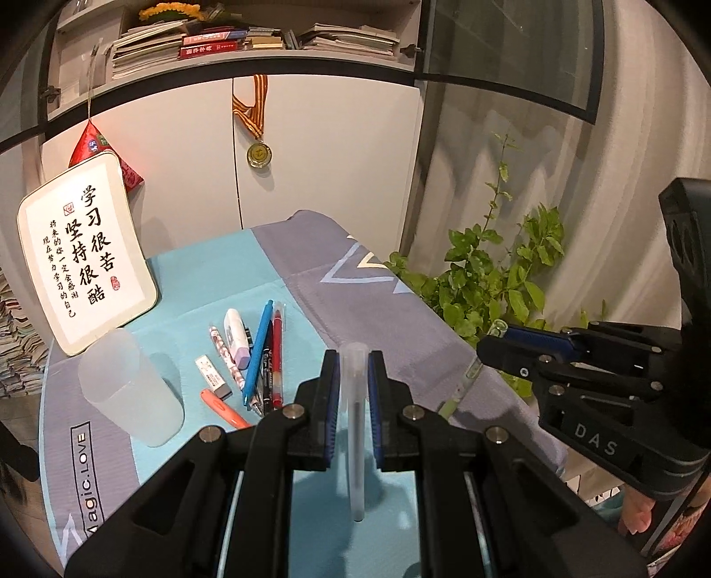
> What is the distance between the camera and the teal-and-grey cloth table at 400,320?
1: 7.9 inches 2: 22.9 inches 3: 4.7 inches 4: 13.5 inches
4
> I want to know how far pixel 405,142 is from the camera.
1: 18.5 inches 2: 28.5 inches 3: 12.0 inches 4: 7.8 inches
2
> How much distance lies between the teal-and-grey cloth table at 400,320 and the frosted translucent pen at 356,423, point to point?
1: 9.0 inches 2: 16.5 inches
1
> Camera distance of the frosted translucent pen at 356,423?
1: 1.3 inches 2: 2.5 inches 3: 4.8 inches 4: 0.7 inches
3
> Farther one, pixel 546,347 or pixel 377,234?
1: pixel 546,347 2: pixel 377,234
2
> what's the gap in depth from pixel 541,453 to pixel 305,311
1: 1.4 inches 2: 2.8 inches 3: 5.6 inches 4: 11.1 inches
3
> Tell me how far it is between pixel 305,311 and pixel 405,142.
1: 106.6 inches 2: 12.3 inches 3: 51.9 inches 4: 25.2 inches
4
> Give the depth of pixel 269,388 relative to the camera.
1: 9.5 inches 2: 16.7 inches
1
